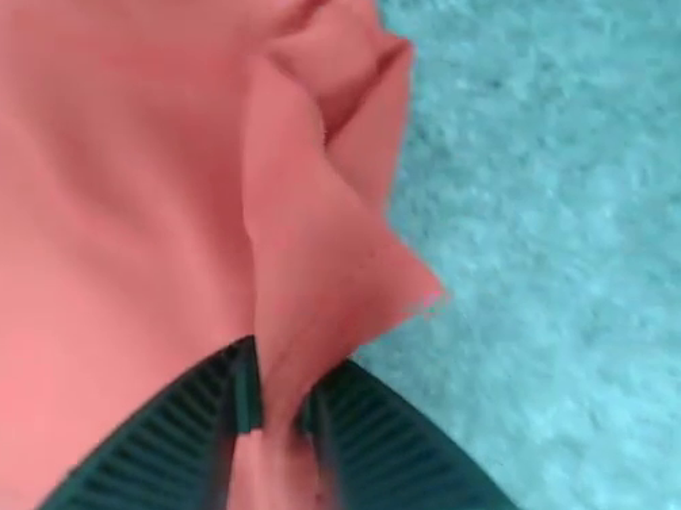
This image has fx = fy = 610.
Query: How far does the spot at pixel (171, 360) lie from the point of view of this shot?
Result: It's 16.9 cm away.
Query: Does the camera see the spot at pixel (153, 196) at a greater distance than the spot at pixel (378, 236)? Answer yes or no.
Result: yes
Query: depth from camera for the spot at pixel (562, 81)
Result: It's roughly 15.9 cm from the lens.
